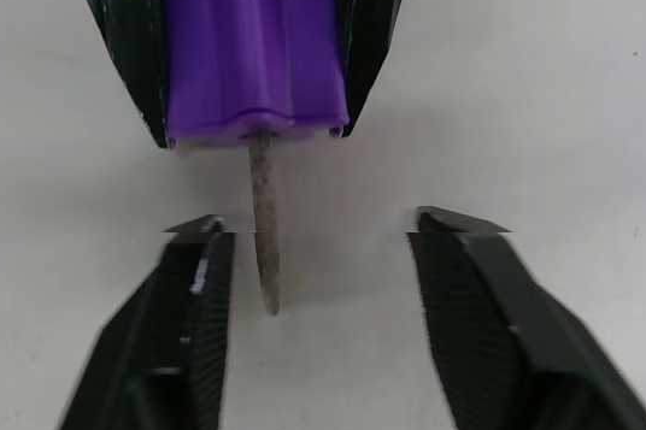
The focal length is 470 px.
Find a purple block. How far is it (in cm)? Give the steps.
Pixel: (253, 39)
Edges: (169, 50), (335, 36)
Size in pixels = sqrt((335 - 169)^2 + (50 - 36)^2) = 167 px
Real size: about 2.8 cm
Depth = focal length * real size / size in pixels = 470 * 2.8 / 167 = 7.9 cm
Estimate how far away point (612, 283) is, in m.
0.111
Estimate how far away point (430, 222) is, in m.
0.091
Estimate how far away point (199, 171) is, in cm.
10.1
